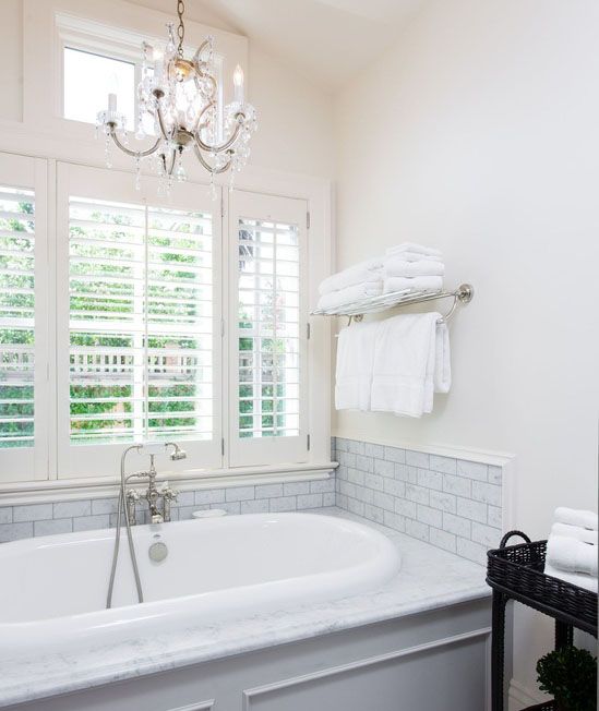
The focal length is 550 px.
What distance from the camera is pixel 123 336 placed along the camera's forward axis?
2498 mm

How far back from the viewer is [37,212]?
2.38 metres

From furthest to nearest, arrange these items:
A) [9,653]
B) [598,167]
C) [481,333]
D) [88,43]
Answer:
[88,43] → [481,333] → [598,167] → [9,653]

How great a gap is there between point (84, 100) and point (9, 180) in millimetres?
529

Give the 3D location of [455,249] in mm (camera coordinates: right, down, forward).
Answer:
(627, -428, 2193)

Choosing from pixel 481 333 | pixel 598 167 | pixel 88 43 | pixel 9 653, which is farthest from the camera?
pixel 88 43

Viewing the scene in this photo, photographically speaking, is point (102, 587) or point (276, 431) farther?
point (276, 431)

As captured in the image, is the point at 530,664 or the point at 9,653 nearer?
the point at 9,653

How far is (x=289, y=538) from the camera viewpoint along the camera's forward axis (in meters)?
2.51

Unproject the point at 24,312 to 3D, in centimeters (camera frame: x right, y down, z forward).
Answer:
(-118, -19, 234)

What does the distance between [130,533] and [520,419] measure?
1.61m

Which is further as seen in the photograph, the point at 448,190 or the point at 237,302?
the point at 237,302

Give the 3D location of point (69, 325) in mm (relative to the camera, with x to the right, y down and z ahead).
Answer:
(-1019, -133, 2414)

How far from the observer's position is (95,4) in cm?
249

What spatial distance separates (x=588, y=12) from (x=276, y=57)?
1.69 meters

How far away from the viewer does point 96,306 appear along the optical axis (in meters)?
2.46

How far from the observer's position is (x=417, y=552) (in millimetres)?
2195

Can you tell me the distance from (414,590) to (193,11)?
2809 mm

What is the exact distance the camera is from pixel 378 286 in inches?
88.2

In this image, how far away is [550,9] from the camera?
5.84 ft

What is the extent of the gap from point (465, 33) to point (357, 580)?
2083 millimetres

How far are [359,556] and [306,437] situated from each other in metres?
0.86

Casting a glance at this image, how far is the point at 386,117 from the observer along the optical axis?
2637 mm
